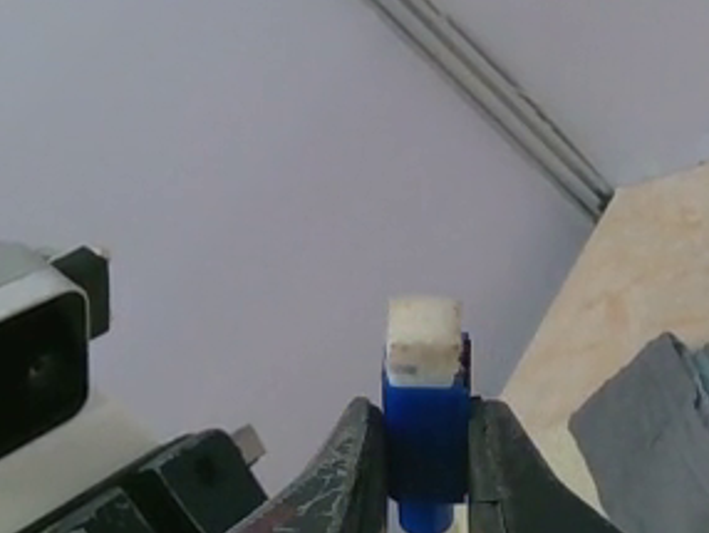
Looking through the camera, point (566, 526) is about 10 cm away.
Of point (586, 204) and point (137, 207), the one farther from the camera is point (586, 204).
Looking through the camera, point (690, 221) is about 80 cm away.
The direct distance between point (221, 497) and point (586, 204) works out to 83 cm.
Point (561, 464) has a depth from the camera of 64 cm.
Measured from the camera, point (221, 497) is 23 cm away.
